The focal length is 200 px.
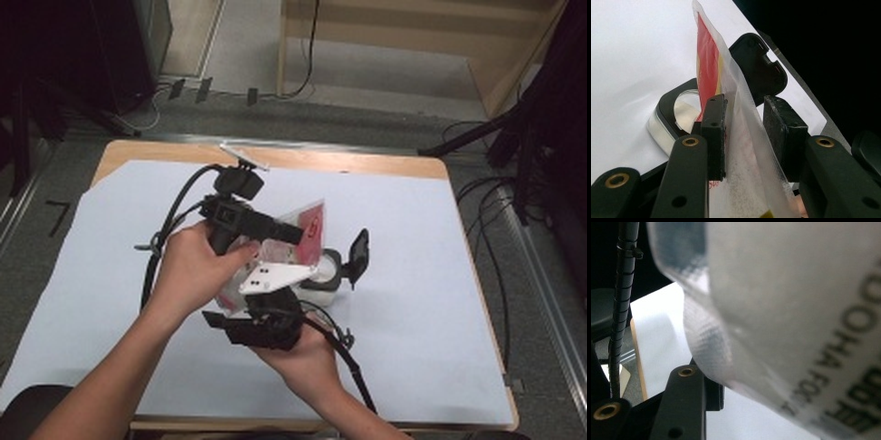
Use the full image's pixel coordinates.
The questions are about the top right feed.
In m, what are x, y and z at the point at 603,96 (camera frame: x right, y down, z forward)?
(-0.174, -0.016, 0.248)

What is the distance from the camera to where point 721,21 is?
414 mm

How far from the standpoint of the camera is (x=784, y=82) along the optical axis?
0.20 metres

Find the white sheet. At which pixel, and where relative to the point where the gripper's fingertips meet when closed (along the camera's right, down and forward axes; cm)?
(601,68), offset (-18.8, -5.7, 14.6)

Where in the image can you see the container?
(670, 119)

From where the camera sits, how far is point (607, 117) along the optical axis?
0.24 metres

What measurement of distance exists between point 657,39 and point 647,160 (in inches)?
7.66

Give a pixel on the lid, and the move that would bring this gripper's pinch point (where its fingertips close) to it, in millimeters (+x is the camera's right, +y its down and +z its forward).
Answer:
[760, 68], offset (22, -45, 99)

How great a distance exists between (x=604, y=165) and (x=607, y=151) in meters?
0.02

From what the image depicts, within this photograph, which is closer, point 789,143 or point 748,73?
point 789,143

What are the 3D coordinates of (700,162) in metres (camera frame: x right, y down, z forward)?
(-0.012, 0.018, 0.063)

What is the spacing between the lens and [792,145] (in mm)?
81

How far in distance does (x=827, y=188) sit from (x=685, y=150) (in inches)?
1.85

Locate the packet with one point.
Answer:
[746, 123]

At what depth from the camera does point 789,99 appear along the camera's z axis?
43.9cm

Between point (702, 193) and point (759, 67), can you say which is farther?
point (759, 67)

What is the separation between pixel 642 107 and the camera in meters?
0.27

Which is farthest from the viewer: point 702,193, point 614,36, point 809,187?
point 614,36

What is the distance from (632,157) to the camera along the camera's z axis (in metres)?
0.24

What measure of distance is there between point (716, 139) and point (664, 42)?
294 millimetres

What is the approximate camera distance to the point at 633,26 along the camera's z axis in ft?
0.99
